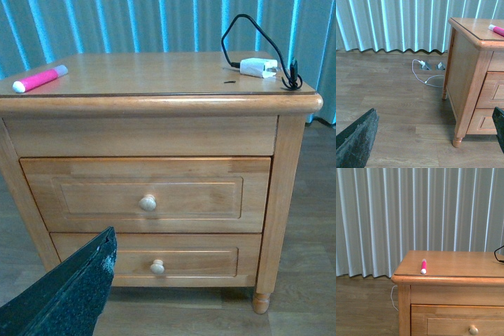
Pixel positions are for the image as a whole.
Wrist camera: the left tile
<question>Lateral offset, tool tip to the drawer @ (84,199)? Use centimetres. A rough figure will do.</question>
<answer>left: 20</answer>
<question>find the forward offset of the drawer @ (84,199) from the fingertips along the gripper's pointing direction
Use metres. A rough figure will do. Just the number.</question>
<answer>0.29</answer>
